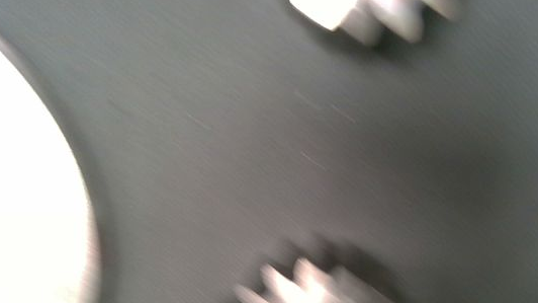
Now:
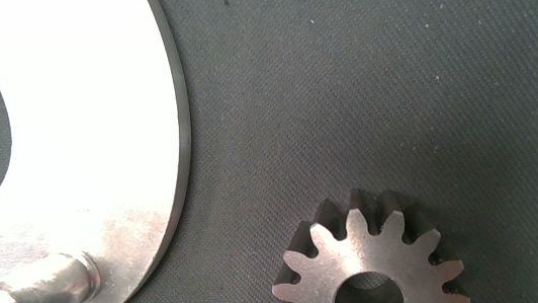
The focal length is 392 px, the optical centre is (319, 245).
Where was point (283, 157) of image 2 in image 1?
[198, 233]
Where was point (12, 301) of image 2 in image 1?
out of view
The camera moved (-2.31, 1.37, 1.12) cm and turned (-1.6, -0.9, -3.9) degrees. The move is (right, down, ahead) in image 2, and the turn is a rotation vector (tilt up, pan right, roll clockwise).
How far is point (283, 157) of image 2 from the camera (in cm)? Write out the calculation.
In image 1: (198, 233)
Lens distortion: small
Without the rotation = (198, 233) rotated by (1.6, 0.9, 3.9) degrees = (206, 214)
Shift in x = 206 - 283 = -77 px
Pixels from centre = 206 - 319 = -113 px
Depth = (focal length * move right - pixels from centre * move ahead) / shift = (392 * (-2.31) - (-113) * 1.12) / (-77) = (-905.52 - (-126.56)) / (-77) = -778.96 / (-77) = 10.1 cm
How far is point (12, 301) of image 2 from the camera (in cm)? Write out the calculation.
In image 1: out of view, so can't triangulate
Depth: about 8.3 cm
